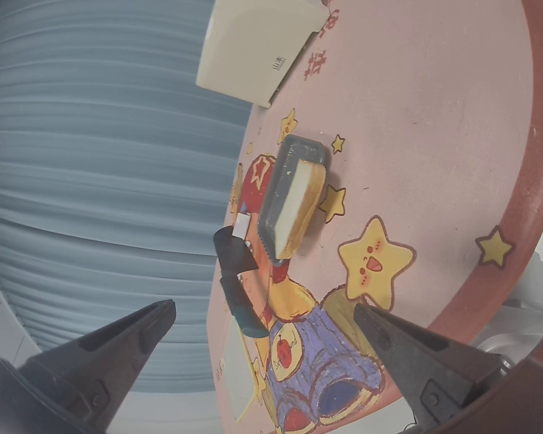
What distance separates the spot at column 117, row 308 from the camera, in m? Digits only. 1.191
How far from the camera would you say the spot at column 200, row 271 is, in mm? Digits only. 1275
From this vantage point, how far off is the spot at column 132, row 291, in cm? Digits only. 117.2
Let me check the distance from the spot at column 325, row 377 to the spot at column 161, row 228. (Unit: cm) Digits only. 117.3
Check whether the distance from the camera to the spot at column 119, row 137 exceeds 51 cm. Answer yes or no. yes
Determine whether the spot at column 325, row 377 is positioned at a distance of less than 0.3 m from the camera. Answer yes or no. yes
